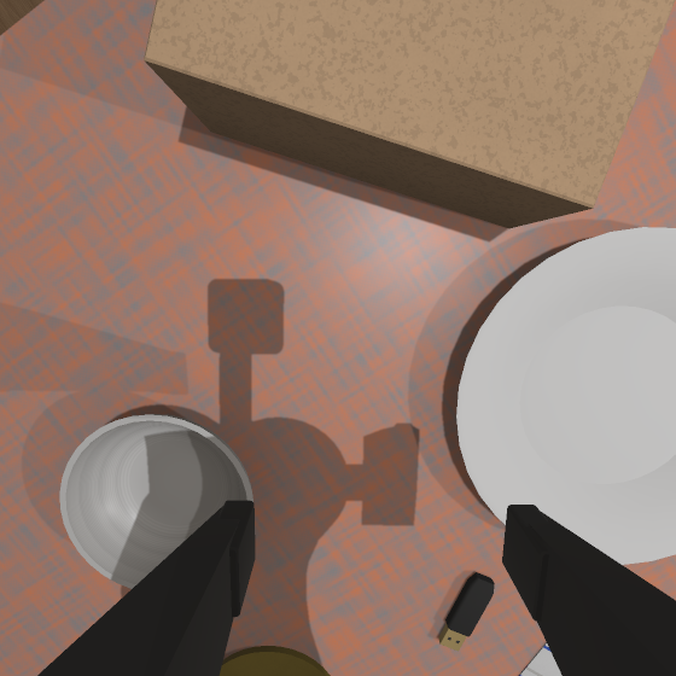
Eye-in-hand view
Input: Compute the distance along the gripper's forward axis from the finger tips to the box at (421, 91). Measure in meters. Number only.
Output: 0.037
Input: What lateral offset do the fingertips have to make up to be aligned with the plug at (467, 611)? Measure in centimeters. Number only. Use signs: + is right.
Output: 6.2
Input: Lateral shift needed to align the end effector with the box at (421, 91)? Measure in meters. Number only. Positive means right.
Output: 0.015
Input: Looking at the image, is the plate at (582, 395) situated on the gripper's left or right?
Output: right
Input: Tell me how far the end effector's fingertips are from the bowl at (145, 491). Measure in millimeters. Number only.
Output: 163
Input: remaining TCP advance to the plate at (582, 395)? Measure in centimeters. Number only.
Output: 10.2
